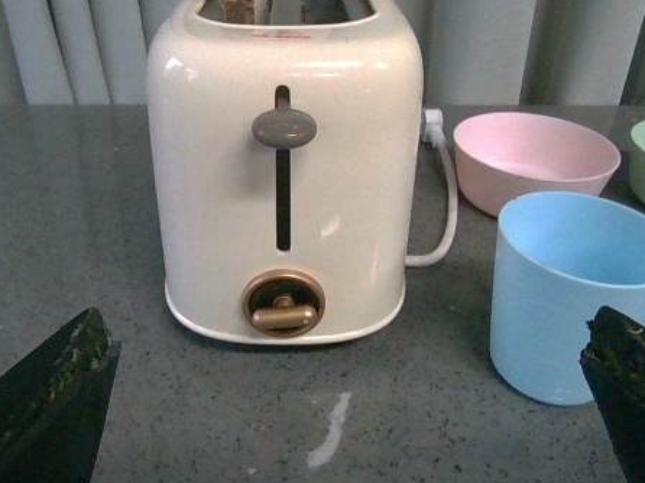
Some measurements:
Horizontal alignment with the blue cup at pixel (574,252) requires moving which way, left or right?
Right.
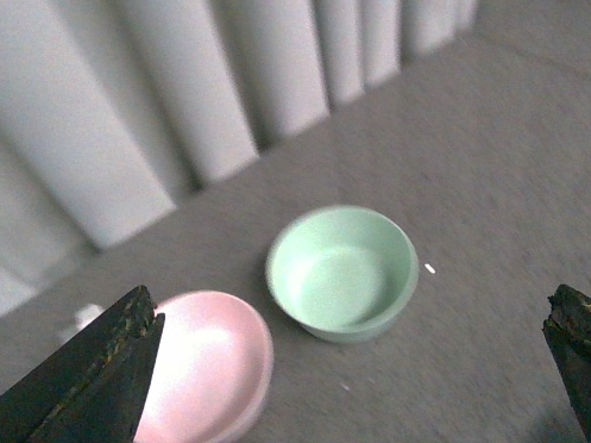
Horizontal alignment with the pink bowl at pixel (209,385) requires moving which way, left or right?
Left.
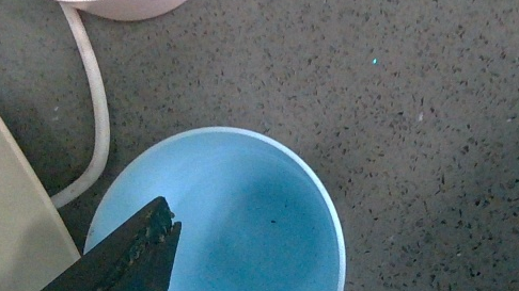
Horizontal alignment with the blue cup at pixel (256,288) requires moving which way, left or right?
Left.
